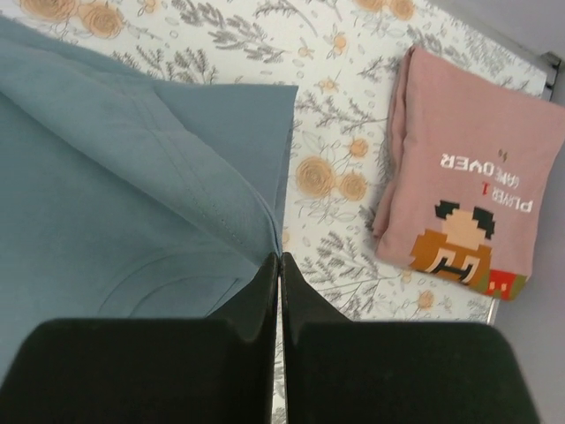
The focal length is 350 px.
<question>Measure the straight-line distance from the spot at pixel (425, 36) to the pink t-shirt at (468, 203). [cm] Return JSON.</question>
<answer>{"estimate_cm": 18.8}</answer>
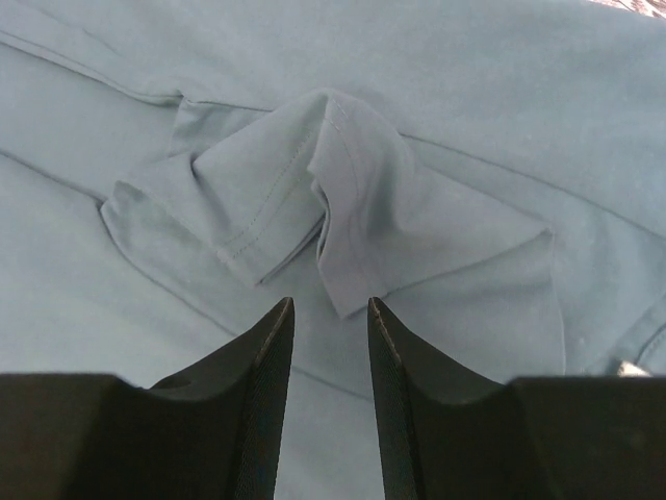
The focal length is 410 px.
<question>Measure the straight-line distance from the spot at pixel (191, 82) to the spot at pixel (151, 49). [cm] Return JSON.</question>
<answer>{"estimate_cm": 2.9}</answer>
